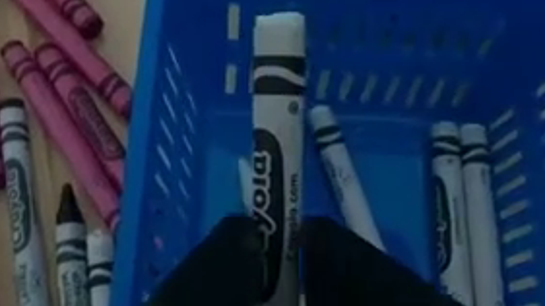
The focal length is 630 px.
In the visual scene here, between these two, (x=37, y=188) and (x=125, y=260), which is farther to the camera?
(x=37, y=188)

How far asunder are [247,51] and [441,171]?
68 mm

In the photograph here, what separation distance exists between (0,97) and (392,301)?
0.163 m

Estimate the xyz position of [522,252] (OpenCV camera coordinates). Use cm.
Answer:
(6.8, 2.7, 17.8)

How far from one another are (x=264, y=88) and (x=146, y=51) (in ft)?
0.174

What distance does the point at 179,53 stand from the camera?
0.535 ft

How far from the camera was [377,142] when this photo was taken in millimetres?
200

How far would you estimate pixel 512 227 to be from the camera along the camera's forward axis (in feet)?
0.600

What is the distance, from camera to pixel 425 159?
0.199 metres

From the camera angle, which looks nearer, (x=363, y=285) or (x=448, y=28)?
(x=363, y=285)

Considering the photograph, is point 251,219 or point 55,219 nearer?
point 251,219

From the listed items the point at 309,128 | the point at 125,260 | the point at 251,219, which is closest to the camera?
the point at 251,219

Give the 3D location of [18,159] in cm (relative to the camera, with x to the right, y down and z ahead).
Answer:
(-7.7, 0.2, 18.5)

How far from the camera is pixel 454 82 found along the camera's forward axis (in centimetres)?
19.4

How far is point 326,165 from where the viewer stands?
0.628ft

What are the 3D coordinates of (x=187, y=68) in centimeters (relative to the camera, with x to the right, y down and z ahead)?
(-2.4, -2.3, 17.0)

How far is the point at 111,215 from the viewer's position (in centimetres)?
18.1

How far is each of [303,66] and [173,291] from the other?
0.047 metres

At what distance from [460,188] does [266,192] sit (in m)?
0.102

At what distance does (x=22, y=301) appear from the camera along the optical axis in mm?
172

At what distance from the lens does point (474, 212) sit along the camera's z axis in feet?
0.612

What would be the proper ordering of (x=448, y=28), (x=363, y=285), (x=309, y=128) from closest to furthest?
(x=363, y=285) < (x=448, y=28) < (x=309, y=128)

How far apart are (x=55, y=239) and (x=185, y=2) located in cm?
7.9
